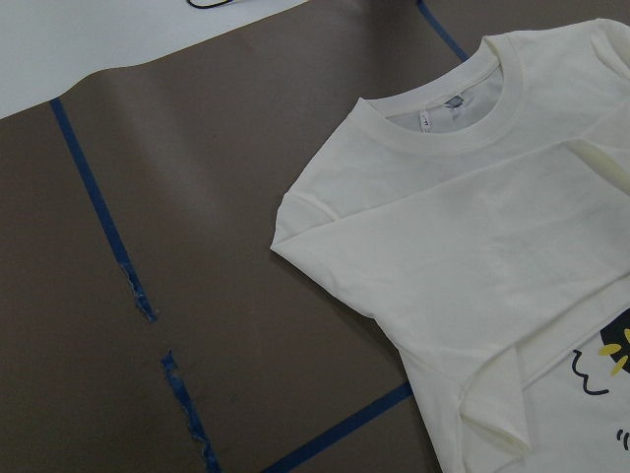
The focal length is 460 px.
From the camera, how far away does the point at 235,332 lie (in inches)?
14.43

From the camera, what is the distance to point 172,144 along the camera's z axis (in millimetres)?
434

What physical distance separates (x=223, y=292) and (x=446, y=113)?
279mm

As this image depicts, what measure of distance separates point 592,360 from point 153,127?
437mm

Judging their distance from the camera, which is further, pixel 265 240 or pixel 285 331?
pixel 265 240

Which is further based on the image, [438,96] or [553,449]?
[438,96]

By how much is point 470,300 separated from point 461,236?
0.189 ft

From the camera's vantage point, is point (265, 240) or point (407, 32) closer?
point (265, 240)

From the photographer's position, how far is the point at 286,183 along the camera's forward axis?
0.42 m

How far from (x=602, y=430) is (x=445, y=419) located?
0.12m

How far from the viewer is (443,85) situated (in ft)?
1.56

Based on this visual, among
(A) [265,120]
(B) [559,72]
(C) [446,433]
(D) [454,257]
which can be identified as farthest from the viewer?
(B) [559,72]

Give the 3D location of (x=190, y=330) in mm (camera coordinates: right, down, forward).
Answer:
(-100, 73, 366)

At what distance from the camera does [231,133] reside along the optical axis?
0.44m

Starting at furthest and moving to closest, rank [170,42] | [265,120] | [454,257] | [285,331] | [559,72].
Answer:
[170,42] → [559,72] → [265,120] → [454,257] → [285,331]

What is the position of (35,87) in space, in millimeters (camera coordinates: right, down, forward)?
(-361, -196, 588)

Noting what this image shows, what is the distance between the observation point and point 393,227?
0.41 metres

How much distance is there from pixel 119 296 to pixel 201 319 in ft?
0.23

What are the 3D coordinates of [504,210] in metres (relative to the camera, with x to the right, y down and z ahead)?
(0.172, -0.026, 0.417)

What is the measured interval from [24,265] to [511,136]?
0.46 meters

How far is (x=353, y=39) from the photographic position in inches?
19.51

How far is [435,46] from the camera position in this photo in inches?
19.54

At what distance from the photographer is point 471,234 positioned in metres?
0.41
